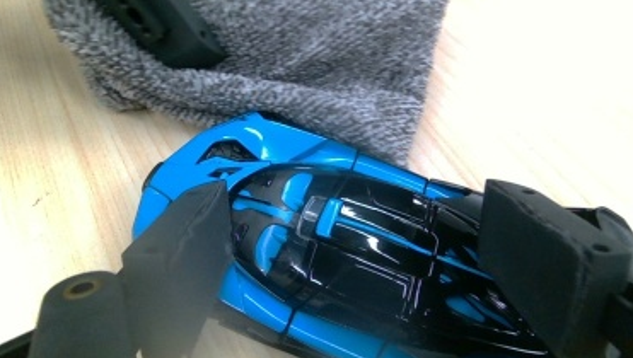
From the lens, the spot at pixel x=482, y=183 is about 14.9cm away.
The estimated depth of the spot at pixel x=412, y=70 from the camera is 13.6cm.
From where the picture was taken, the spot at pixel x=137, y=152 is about 14.7cm away.
